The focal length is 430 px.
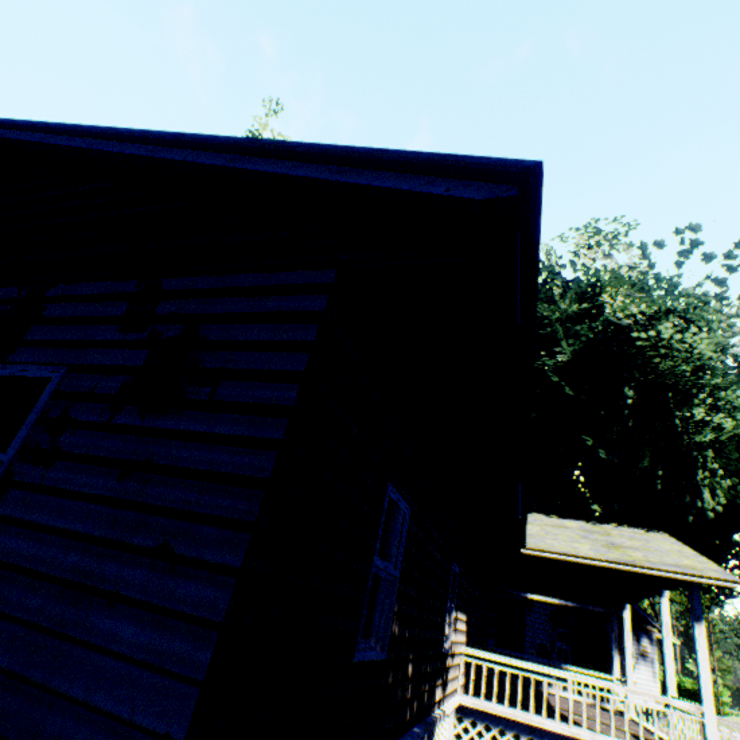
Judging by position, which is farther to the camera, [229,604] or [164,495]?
[164,495]

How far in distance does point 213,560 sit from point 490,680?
18060mm

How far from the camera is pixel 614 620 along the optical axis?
17.1m

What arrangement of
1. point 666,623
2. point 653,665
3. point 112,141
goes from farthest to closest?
1. point 653,665
2. point 666,623
3. point 112,141

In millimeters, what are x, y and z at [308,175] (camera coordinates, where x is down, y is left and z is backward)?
(-1259, 400, -2880)

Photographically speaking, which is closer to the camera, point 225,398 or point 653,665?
point 225,398

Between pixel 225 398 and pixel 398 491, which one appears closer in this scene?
pixel 225 398

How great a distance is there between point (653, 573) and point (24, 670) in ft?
36.4

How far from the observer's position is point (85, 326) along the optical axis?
3.65m

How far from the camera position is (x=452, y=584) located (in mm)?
8975

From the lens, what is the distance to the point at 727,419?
13.3m

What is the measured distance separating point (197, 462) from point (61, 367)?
174cm

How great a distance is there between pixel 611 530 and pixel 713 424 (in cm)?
482

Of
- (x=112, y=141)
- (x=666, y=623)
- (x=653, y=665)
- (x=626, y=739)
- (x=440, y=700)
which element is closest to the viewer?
(x=112, y=141)

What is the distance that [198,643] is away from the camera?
6.52ft

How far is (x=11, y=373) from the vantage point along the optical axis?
11.8ft

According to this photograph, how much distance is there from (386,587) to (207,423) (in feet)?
10.2

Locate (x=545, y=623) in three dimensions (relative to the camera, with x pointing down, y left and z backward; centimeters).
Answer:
(1301, -897, -2130)

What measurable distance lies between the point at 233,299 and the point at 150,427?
109 cm

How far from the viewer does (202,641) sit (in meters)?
1.99

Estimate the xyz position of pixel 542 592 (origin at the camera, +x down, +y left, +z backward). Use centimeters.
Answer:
(934, -722, -1747)

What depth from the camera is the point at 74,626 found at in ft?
7.28

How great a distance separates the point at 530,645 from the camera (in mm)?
20452
